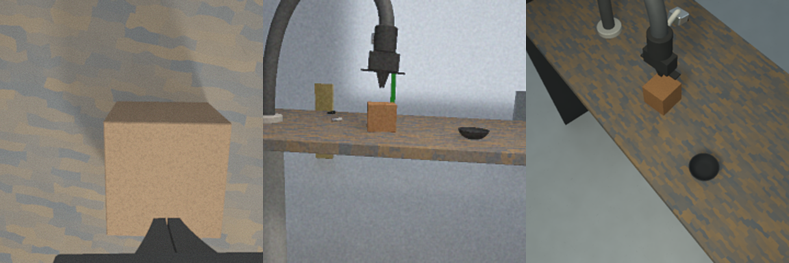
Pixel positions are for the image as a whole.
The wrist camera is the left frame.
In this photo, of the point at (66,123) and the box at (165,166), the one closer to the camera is the box at (165,166).
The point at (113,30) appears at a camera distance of 247 millimetres.
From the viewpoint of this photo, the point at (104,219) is 298 millimetres away.
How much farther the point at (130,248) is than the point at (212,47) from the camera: 59 millimetres.
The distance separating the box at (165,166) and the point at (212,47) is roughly 119 millimetres.
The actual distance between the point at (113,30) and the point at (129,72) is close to 37 millimetres.
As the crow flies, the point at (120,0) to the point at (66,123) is 118 millimetres.
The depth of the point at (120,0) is 240 millimetres.
